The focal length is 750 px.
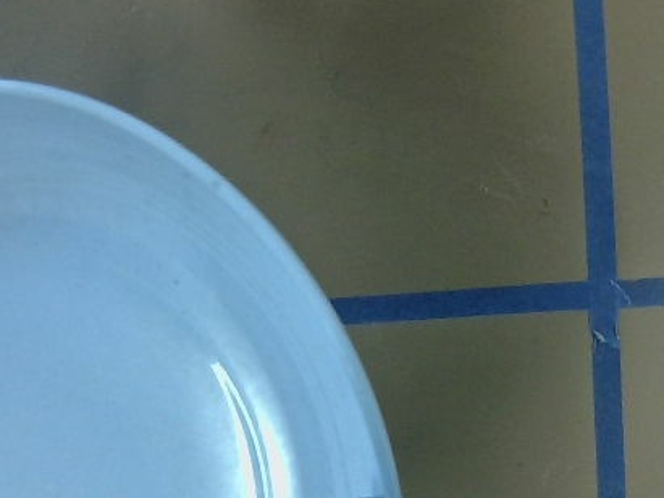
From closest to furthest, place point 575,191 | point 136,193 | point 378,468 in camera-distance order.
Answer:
point 378,468, point 136,193, point 575,191

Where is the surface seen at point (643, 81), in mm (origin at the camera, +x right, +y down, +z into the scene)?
(104, -56, 253)

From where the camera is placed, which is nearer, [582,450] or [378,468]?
[378,468]

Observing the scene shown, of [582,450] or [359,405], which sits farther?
[582,450]

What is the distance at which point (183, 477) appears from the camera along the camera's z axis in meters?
0.185

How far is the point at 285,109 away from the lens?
26.3 centimetres

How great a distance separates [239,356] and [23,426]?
5.9 cm

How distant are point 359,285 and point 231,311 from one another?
0.301 feet

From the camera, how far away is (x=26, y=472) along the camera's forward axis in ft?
0.618

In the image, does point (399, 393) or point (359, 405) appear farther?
point (399, 393)

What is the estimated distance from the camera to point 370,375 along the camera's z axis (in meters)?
0.265

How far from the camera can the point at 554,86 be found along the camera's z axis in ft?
0.837

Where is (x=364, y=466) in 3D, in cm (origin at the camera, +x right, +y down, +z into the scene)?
(0.7, 4.7, 16.1)

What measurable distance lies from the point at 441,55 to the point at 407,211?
0.054 m

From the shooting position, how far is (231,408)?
183mm

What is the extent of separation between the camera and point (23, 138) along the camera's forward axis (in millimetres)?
176

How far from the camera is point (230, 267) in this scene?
0.176m

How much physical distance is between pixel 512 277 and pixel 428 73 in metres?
0.076

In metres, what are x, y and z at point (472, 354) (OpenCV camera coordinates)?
(0.049, 0.037, 0.262)

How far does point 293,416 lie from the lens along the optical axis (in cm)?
17.7

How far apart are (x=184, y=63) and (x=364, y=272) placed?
0.096m

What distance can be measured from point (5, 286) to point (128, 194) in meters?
0.040

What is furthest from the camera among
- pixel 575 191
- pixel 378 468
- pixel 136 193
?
pixel 575 191
